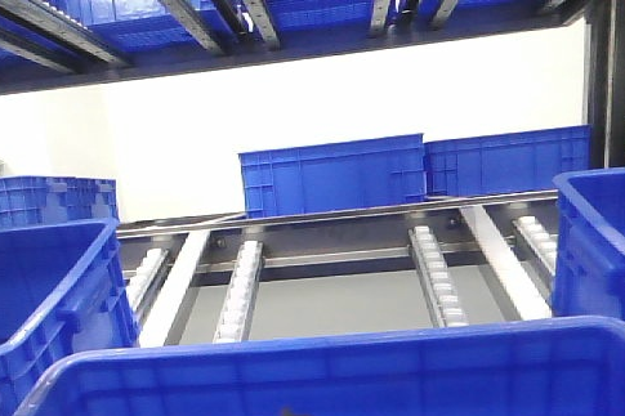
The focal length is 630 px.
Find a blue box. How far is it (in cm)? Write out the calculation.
Position in the image: (369, 173)
Opposite edges: (244, 187), (422, 167)
Apparent span = √((422 − 244)² + (187 − 167)²) = 179 px
Actual span ≈ 39.7 cm
Distance from the camera = focal length × actual span / apparent span = 630 × 39.7 / 179 = 139.7 cm
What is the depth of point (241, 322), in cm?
83.6
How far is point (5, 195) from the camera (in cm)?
152.4
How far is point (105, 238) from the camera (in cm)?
72.3
